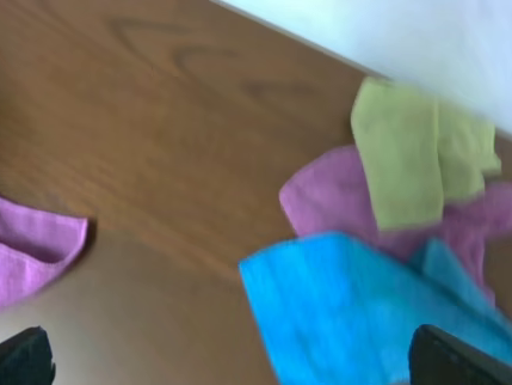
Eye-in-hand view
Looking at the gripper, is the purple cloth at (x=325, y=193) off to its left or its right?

right

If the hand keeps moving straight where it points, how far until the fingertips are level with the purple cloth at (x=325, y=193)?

14.3 in from the fingertips.

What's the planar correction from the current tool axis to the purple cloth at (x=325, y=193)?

Shift 4.7 in right and 3.9 in down.

